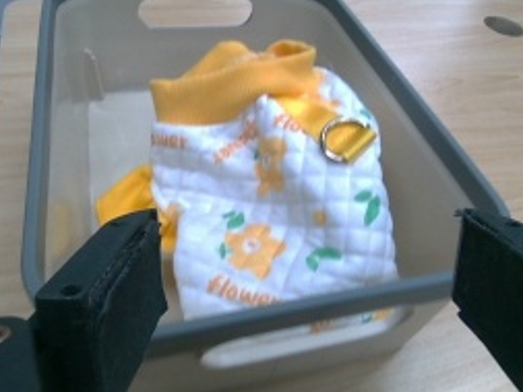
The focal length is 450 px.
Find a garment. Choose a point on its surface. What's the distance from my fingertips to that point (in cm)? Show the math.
Where the fingertips would meet: at (303, 238), depth ≈ 11.2 cm
Garment: at (275, 207), depth ≈ 21.5 cm
Forward = object depth - fingertip depth = 21.5 - 11.2 = 10.3 cm
Right of the fingertips ≈ -0.3 cm
Down from the fingertips ≈ -0.9 cm
Distance = √(forward² + right² + down²) = √(10.3² + (-0.3)² + (-0.9)²) = 10.3 cm
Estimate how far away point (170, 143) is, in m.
0.226
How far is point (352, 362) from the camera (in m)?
0.229
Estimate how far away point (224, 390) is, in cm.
21.4
